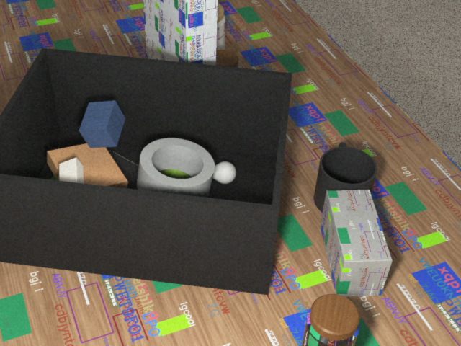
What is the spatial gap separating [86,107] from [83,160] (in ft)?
0.551

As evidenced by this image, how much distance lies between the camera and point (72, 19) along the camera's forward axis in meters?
1.440

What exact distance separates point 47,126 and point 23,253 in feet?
0.823

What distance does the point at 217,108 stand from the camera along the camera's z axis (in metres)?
1.071

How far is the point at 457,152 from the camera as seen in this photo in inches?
85.71

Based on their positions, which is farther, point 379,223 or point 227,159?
point 227,159

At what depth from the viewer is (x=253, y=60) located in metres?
1.347

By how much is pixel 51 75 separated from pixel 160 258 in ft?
1.255

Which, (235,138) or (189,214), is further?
(235,138)

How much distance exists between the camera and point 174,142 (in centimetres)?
98.5

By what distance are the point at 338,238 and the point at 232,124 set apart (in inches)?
11.75

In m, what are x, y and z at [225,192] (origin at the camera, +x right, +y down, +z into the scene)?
(-0.008, 0.032, 1.056)

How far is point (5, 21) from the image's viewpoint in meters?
1.423

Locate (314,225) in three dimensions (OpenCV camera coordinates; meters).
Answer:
(0.130, 0.082, 1.014)

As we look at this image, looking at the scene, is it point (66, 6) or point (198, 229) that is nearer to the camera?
point (198, 229)

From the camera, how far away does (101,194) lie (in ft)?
2.684

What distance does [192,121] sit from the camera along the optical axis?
1.095 meters
